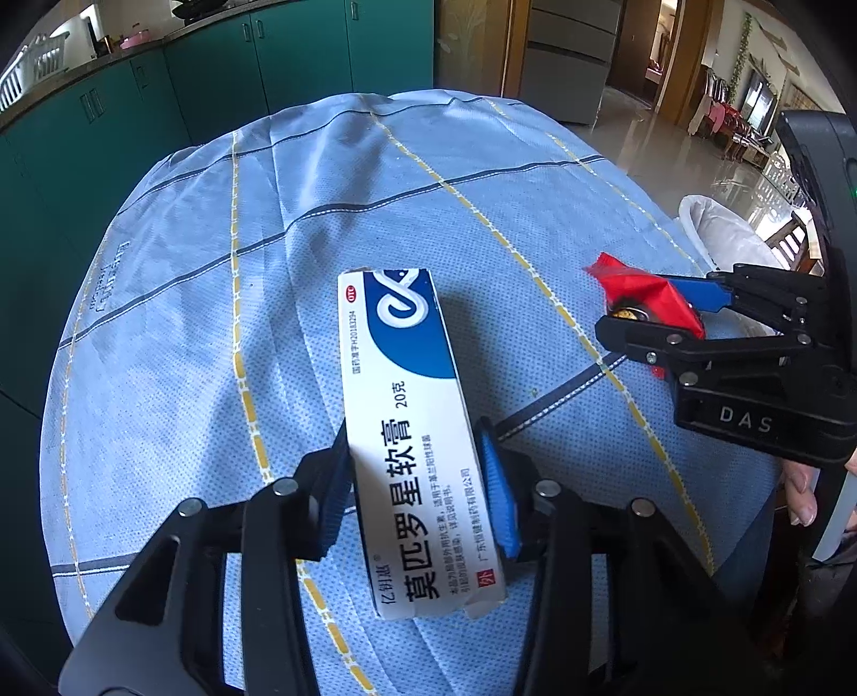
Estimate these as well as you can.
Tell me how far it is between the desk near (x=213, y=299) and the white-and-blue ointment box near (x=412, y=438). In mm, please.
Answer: roughly 145 millimeters
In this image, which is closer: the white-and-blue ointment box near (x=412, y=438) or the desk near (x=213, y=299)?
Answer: the white-and-blue ointment box
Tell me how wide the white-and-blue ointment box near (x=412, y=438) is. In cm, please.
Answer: roughly 4.0 centimeters
